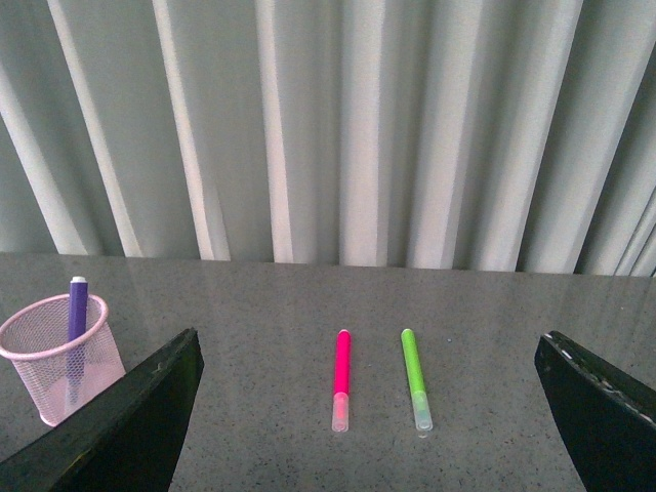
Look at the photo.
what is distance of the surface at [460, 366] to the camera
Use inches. 18.1 inches or so.
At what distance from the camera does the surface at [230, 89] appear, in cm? I'd estimate 56.4 centimeters.
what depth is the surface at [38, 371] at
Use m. Estimated at 0.339 meters.
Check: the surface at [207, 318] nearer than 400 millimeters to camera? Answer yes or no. no
